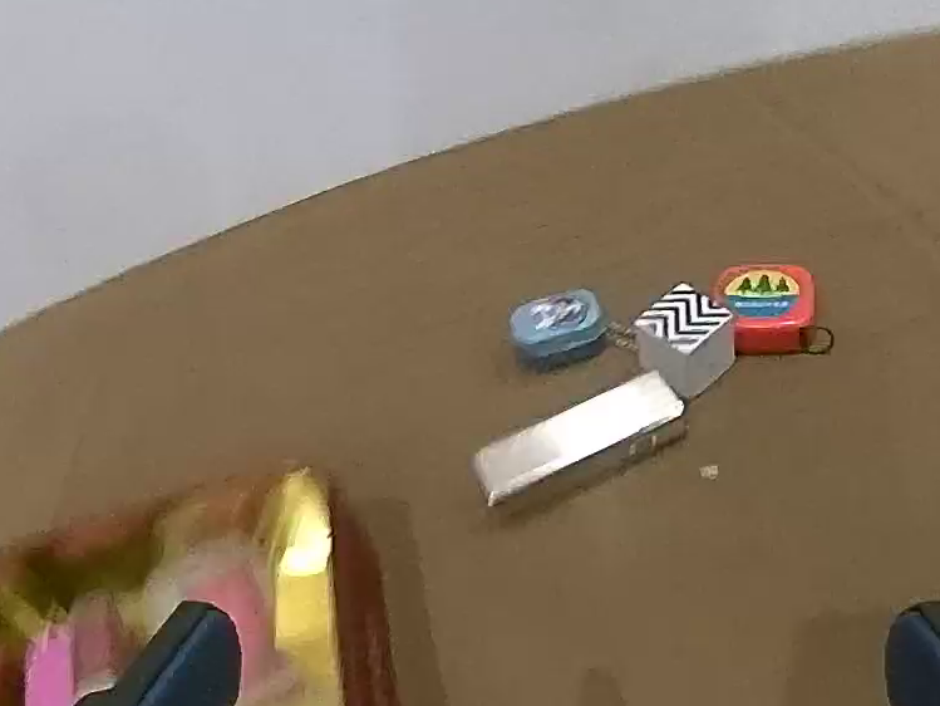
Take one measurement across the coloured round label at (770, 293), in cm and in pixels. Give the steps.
Real span ~ 3.7 cm
Edge pixels: (722, 293), (801, 293)
Span in pixels = 801 - 722 = 79 px
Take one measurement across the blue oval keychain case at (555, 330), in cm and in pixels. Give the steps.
Real span ~ 4.8 cm
Edge pixels: (511, 342), (608, 317)
Span in pixels = sqrt((608 - 511)**2 + (342 - 317)**2) = 100 px
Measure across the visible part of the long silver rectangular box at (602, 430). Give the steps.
Real span ~ 9.0 cm
Edge pixels: (481, 486), (679, 395)
Span in pixels = sqrt((679 - 481)**2 + (486 - 395)**2) = 218 px
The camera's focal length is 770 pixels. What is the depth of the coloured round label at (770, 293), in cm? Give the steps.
Depth = focal length * real span / span in pixels = 770 * 3.7 / 79 = 36.1 cm
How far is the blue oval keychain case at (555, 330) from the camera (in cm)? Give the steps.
Depth = focal length * real span / span in pixels = 770 * 4.8 / 100 = 37.0 cm
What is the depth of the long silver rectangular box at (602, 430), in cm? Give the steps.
Depth = focal length * real span / span in pixels = 770 * 9.0 / 218 = 31.8 cm
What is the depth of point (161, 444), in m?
0.403
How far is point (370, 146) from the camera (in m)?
0.568
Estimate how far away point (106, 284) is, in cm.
56.3
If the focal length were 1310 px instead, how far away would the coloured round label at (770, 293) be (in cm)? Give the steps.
Depth = focal length * real span / span in pixels = 1310 * 3.7 / 79 = 61.4 cm
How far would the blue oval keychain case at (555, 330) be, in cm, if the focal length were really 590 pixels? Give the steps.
Depth = focal length * real span / span in pixels = 590 * 4.8 / 100 = 28.3 cm
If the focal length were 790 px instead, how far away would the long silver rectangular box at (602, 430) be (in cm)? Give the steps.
Depth = focal length * real span / span in pixels = 790 * 9.0 / 218 = 32.6 cm
